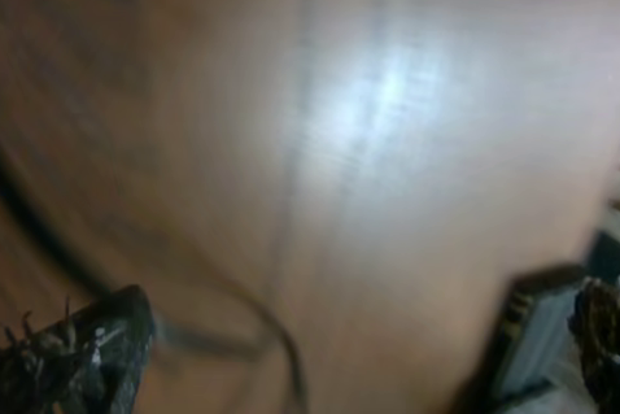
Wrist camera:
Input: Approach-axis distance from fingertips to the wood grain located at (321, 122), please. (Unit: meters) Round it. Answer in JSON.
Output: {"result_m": 0.09}
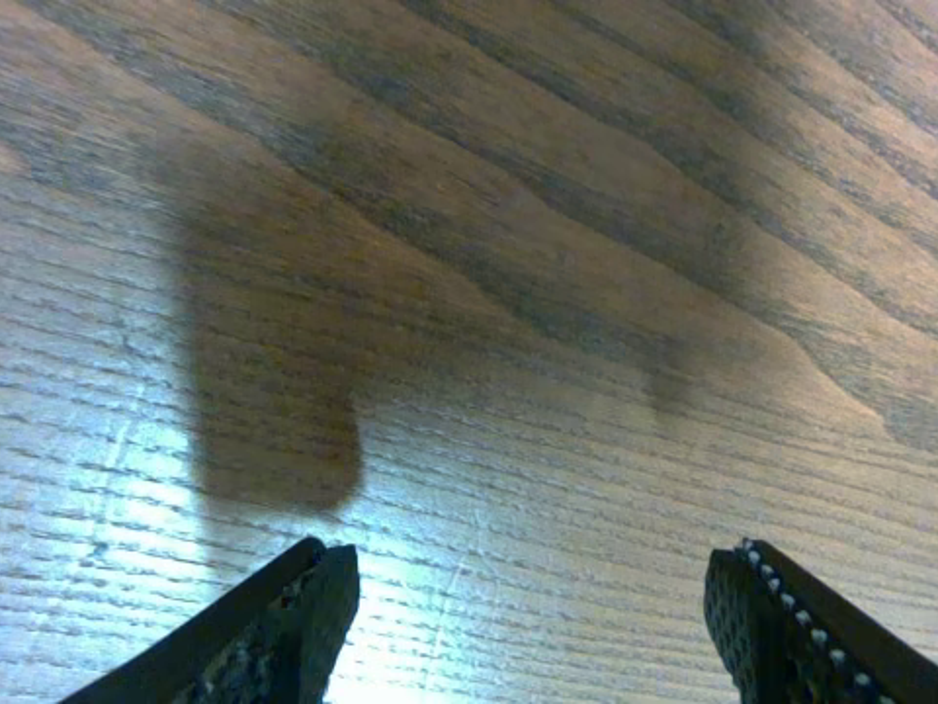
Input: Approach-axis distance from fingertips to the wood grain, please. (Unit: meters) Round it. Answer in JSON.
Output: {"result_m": 0.03}
